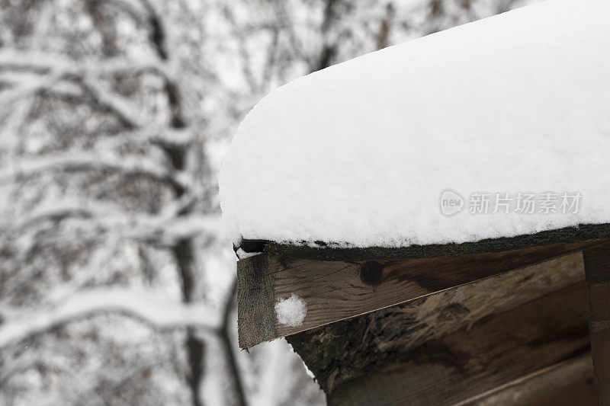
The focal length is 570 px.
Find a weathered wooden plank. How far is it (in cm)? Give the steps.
Location: (360, 284)
Edge pixels: (238, 302), (595, 241)
Size in pixels = sqrt((595 - 238)^2 + (302 - 241)^2) = 362 px
Physical size ≈ 52.0 cm
Distance = focal length * physical size / size in pixels = 570 * 52.0 / 362 = 81.9 cm
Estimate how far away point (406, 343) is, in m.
1.093
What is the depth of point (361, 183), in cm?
74.8
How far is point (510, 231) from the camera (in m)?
0.699
